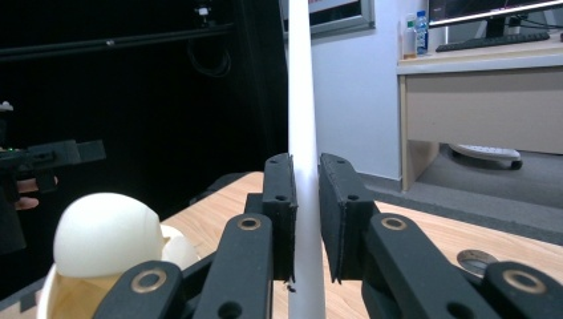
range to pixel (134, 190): 145.1 centimeters
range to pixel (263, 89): 168.3 centimeters
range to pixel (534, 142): 118.6 centimeters
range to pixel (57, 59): 111.4 centimeters
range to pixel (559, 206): 131.7 centimeters
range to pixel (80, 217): 21.8 centimeters
